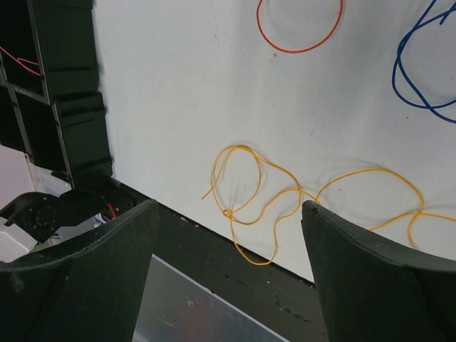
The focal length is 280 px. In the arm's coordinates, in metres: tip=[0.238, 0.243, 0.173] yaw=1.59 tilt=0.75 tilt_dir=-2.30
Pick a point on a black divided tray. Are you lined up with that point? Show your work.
Black divided tray: at (46, 32)
Going straight down, the gripper lands at: (321, 137)
Offset right in the image ≈ -0.311 m
Offset up in the image ≈ 0.100 m
Image right, in the arm's axes = (cos(yaw), sin(yaw)) = (cos(1.59), sin(1.59)) = (-0.019, 1.000)
Image up, in the arm's axes = (-sin(yaw), cos(yaw)) = (-1.000, -0.019)
Move = offset right × image right + offset up × image up = -0.311 × (-0.019, 1.000) + 0.100 × (-1.000, -0.019) = (-0.094, -0.313) m
Target = tip + move = (0.238, 0.243) + (-0.094, -0.313) = (0.144, -0.070) m
Distance to move = √((-0.094)² + (-0.313)²) = 0.327 m
Lined up (within 0.02 m)? 0.327 ≥ 0.02, so no
